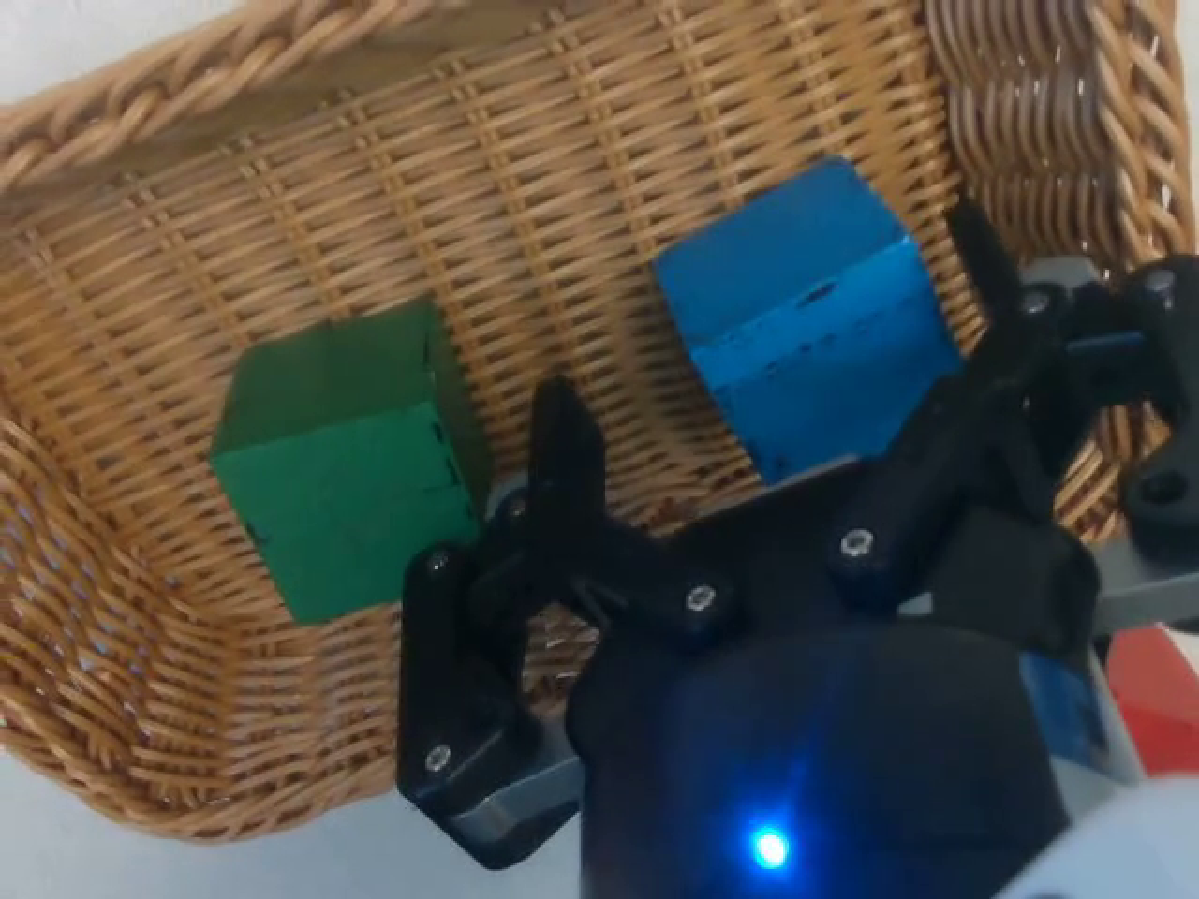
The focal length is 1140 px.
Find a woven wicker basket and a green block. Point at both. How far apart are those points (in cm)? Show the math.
Woven wicker basket: at (169, 618), depth ≈ 32.2 cm
Green block: at (349, 459), depth ≈ 24.4 cm
Difference in the image plane ≈ 8.1 cm
Depth difference = 32.2 − 24.4 = 7.8 cm
Total distance = √(difference in the image plane² + depth difference²) = √(8.1² + 7.8²) = 11.2 cm
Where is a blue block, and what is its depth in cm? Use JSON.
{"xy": [806, 328], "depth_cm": 23.7}
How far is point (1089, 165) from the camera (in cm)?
23.9
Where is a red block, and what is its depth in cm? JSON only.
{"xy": [1153, 693], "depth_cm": 33.8}
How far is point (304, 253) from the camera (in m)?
0.274
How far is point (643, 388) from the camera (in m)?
0.302
